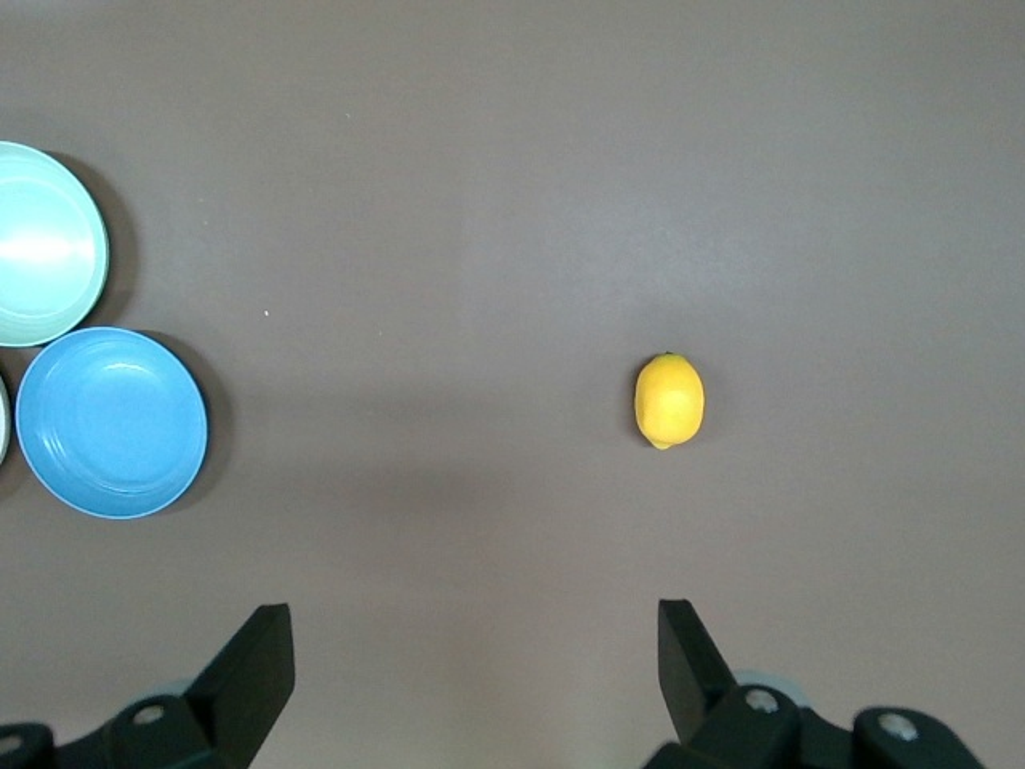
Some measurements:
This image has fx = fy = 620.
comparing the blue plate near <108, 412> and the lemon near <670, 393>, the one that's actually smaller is the lemon.
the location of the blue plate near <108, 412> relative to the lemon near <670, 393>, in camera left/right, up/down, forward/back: 561 mm to the left, 21 mm down and 70 mm forward
